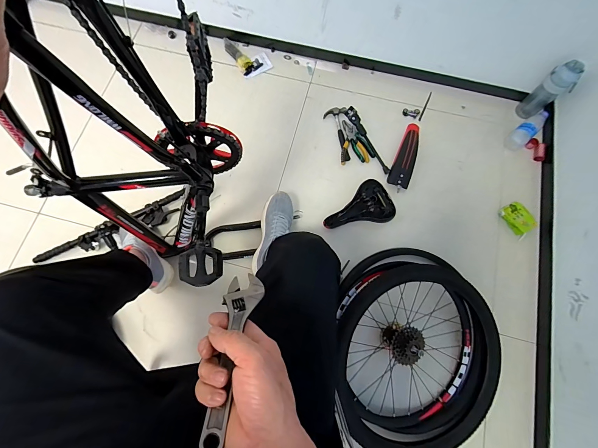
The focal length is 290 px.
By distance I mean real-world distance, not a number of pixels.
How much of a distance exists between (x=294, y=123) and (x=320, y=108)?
117 mm

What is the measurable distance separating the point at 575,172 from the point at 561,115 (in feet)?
0.798

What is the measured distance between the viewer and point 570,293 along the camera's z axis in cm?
83.5

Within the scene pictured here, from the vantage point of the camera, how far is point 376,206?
990 millimetres

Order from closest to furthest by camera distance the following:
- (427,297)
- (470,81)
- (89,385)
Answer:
(89,385) → (427,297) → (470,81)

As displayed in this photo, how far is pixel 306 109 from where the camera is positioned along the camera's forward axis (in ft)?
3.765

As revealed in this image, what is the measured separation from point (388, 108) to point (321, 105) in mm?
264

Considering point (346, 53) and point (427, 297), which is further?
point (346, 53)

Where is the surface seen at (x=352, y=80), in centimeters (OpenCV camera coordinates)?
(21.8, -58.2, 118.0)

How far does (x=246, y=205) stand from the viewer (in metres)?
1.059

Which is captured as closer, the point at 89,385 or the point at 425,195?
the point at 89,385

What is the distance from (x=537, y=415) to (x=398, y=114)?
1066mm

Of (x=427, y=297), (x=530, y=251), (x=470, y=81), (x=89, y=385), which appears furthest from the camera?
(x=470, y=81)

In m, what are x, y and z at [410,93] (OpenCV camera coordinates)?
(0.440, -0.518, 1.156)

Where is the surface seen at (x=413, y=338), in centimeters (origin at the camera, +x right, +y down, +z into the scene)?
(31.6, 31.4, 80.4)

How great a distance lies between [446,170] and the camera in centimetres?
106.7

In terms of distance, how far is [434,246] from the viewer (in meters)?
1.016

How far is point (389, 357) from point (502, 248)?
1.728ft

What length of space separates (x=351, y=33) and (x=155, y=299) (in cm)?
117.4

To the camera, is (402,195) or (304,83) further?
(304,83)

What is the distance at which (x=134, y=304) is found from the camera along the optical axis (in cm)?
95.7

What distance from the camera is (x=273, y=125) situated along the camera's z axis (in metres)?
1.146

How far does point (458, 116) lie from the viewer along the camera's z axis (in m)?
1.126
